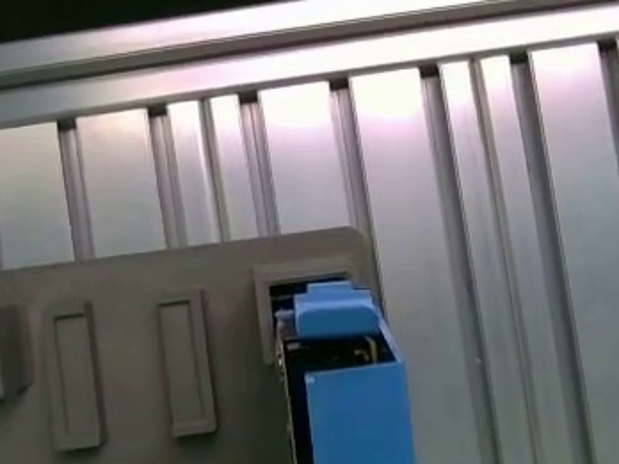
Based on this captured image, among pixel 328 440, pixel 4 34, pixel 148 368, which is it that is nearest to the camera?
pixel 328 440

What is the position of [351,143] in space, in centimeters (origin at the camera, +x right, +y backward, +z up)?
(1.8, -30.7, 3.9)

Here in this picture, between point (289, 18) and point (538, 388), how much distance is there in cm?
19.2

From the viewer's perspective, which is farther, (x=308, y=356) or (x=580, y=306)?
(x=580, y=306)

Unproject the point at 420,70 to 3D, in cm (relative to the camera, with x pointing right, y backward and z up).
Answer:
(4.9, -30.9, 7.1)

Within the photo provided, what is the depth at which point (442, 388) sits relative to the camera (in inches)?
11.90

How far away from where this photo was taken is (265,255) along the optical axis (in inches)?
11.60

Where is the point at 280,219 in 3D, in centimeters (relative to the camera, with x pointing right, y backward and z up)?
(-1.3, -30.2, 0.5)

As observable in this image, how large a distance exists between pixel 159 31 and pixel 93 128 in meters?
0.051

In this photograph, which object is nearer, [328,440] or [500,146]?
[328,440]

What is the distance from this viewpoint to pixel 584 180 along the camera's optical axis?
1.008ft

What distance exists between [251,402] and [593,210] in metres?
0.168

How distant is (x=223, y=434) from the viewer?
291 millimetres

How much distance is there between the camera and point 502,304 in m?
0.304

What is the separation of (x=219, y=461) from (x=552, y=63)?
0.223 metres

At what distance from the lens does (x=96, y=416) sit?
0.928 feet

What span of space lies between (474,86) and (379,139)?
0.048 meters

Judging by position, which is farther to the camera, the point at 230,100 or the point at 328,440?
the point at 230,100

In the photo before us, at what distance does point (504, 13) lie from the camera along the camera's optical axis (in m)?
0.309

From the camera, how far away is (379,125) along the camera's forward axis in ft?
1.002

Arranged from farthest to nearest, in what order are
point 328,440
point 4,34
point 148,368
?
point 4,34
point 148,368
point 328,440

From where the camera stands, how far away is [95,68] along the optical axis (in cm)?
30.6

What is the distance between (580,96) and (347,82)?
0.335 ft
